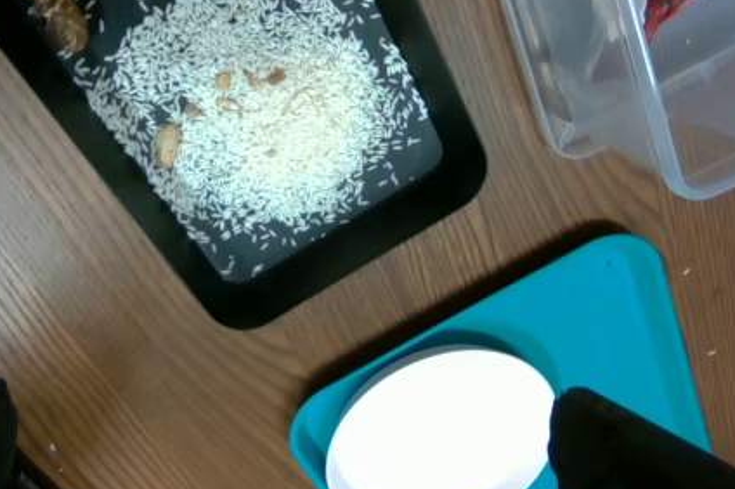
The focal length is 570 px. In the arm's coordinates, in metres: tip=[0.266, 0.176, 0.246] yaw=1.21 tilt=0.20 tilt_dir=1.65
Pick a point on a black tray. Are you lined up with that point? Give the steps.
Black tray: pixel (247, 304)
Spot straight below the gripper: (209, 114)
Gap right in the picture ≈ 0.018 m
Gap up in the picture ≈ -0.122 m
Picture right, in the arm's axes = (cos(yaw), sin(yaw)) = (cos(1.21), sin(1.21)) = (0.353, 0.936)
Picture up, in the arm's axes = (-sin(yaw), cos(yaw)) = (-0.936, 0.353)
Move = gap right × picture right + gap up × picture up = 0.018 × (0.353, 0.936) + (-0.122) × (-0.936, 0.353) = (0.121, -0.026) m
Goal = tip + move = (0.266, 0.176) + (0.121, -0.026) = (0.387, 0.150) m
Distance to move = √(0.121² + (-0.026)²) = 0.124 m
Lined up (within 0.02 m)? 0.124 ≥ 0.02, so no
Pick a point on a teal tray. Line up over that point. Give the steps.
Teal tray: pixel (583, 318)
Spot straight below the gripper: (209, 114)
Gap right in the picture ≈ 0.279 m
Gap up in the picture ≈ -0.166 m
Picture right, in the arm's axes = (cos(yaw), sin(yaw)) = (cos(1.21), sin(1.21)) = (0.353, 0.936)
Picture up, in the arm's axes = (-sin(yaw), cos(yaw)) = (-0.936, 0.353)
Move = gap right × picture right + gap up × picture up = 0.279 × (0.353, 0.936) + (-0.166) × (-0.936, 0.353) = (0.254, 0.203) m
Goal = tip + move = (0.266, 0.176) + (0.254, 0.203) = (0.520, 0.379) m
Distance to move = √(0.254² + 0.203²) = 0.325 m
Lined up before the move (within 0.02 m)? 0.325 ≥ 0.02, so no
